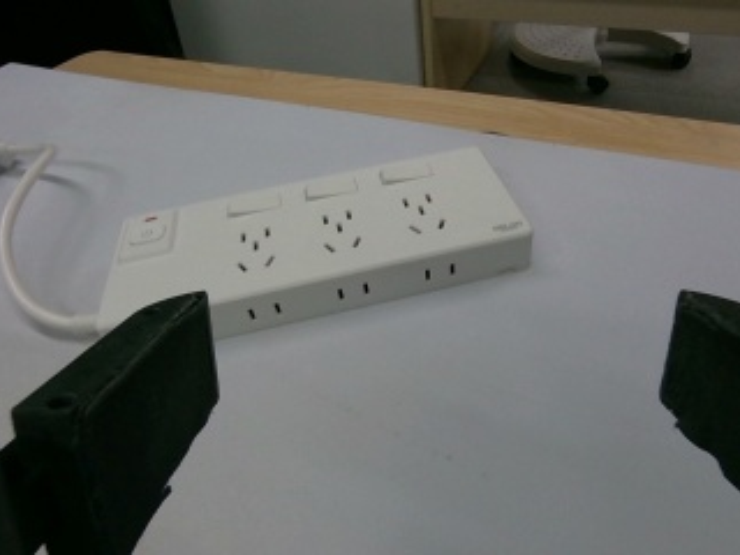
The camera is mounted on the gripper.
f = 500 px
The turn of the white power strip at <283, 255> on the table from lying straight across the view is 11 degrees.
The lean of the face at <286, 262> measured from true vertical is 89 degrees.
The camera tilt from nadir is 45 degrees.
